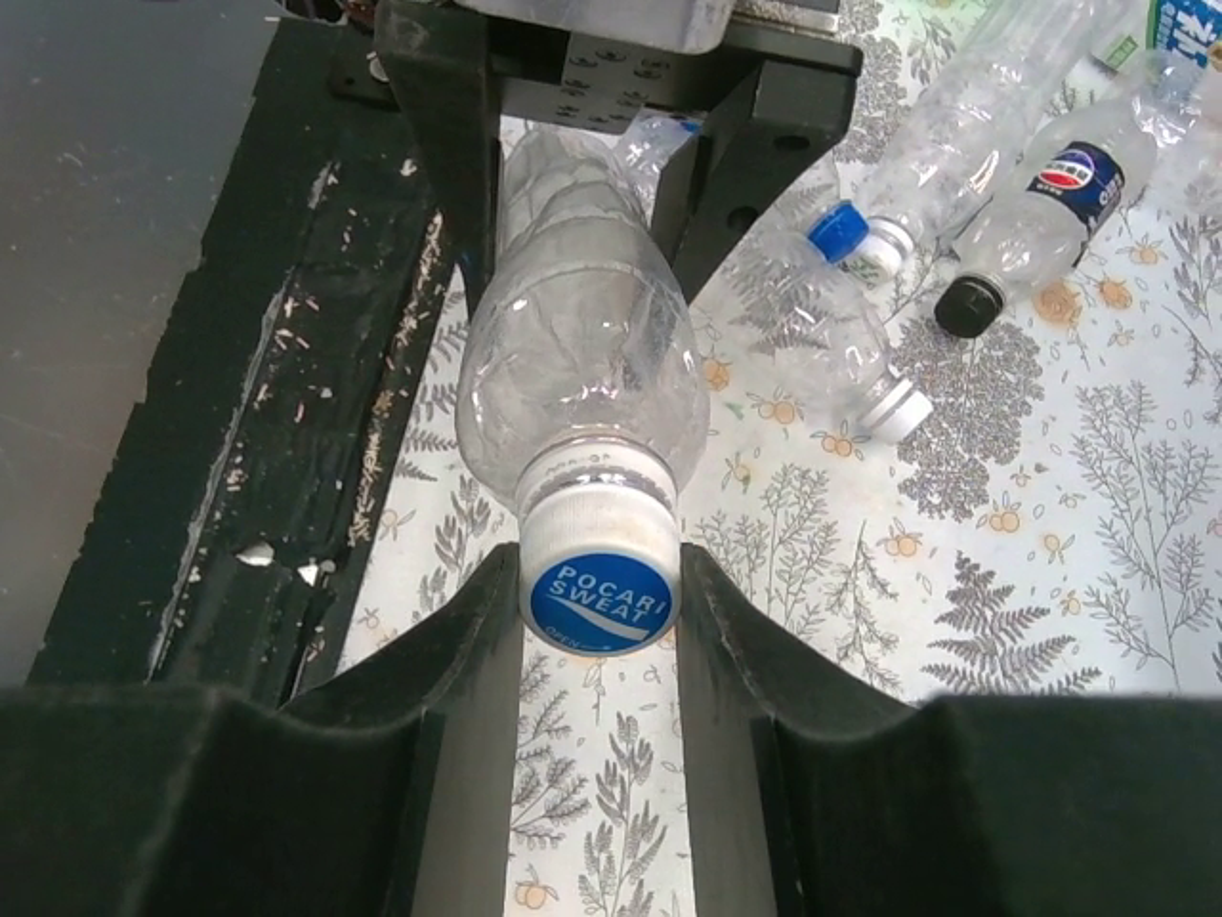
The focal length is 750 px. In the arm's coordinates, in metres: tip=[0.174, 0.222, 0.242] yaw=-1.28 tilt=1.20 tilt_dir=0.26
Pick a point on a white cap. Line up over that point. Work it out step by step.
White cap: at (600, 539)
Where the gripper would land: (604, 563)
Gap right in the image ≈ -0.002 m
Gap up in the image ≈ -0.001 m
Image right, in the arm's axes = (cos(yaw), sin(yaw)) = (cos(-1.28), sin(-1.28)) = (0.287, -0.958)
Image up, in the arm's axes = (-sin(yaw), cos(yaw)) = (0.958, 0.287)
Move = gap right × image right + gap up × image up = -0.002 × (0.287, -0.958) + (-0.001) × (0.958, 0.287) = (-0.002, 0.002) m
New position = tip + move = (0.174, 0.222) + (-0.002, 0.002) = (0.172, 0.224) m
Distance to move = √((-0.002)² + 0.002²) = 0.003 m
Lined up already (within 0.02 m)? 0.003 < 0.02, so yes
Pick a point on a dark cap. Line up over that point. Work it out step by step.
Dark cap: at (969, 306)
Where the gripper would land: (604, 563)
Gap right in the image ≈ 0.205 m
Gap up in the image ≈ 0.179 m
Image right, in the arm's axes = (cos(yaw), sin(yaw)) = (cos(-1.28), sin(-1.28)) = (0.287, -0.958)
Image up, in the arm's axes = (-sin(yaw), cos(yaw)) = (0.958, 0.287)
Move = gap right × image right + gap up × image up = 0.205 × (0.287, -0.958) + 0.179 × (0.958, 0.287) = (0.230, -0.145) m
New position = tip + move = (0.174, 0.222) + (0.230, -0.145) = (0.404, 0.077) m
Distance to move = √(0.230² + (-0.145)²) = 0.272 m
Lined up already (within 0.02 m)? 0.272 ≥ 0.02, so no
